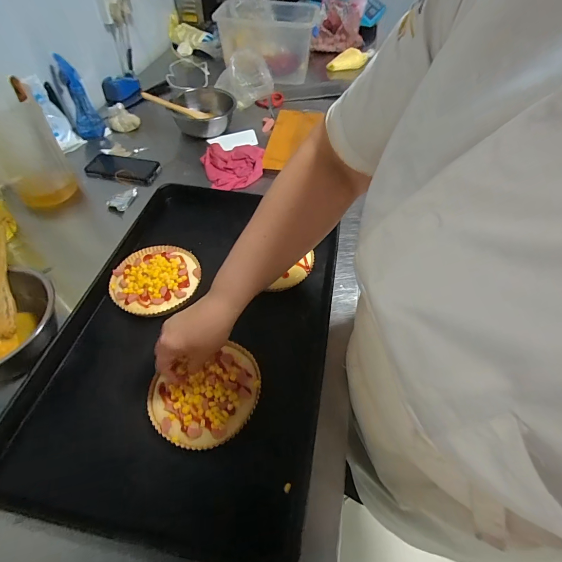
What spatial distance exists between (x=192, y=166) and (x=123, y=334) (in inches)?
19.06

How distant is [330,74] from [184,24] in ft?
1.989

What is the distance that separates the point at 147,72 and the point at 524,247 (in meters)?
1.276

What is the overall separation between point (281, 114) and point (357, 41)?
24.45 inches

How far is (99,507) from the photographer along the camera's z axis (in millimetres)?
385

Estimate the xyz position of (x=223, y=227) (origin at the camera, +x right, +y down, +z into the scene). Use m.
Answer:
(-0.116, -0.108, 0.671)

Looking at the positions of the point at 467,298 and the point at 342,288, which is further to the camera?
the point at 342,288

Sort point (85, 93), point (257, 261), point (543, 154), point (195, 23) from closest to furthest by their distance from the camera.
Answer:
point (543, 154) → point (257, 261) → point (85, 93) → point (195, 23)

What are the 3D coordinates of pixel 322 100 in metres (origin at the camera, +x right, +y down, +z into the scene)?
(0.131, -0.562, 1.033)

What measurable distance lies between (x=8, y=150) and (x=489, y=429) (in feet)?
2.662

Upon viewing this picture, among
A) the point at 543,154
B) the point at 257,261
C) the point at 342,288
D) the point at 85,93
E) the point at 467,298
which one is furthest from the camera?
the point at 85,93

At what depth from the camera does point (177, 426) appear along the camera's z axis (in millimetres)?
420

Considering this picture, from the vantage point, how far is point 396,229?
0.226 m

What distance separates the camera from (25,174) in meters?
0.638

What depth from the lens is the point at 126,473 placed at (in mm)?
418

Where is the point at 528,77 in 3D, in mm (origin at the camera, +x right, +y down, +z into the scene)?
(120, -98, 160)

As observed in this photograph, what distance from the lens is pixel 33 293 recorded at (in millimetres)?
538

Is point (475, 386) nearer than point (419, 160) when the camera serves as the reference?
Yes

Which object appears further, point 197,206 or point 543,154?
point 197,206

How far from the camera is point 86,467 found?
41.5cm

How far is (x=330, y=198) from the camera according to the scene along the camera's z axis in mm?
368

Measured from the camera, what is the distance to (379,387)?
32.8 centimetres

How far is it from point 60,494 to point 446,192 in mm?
504
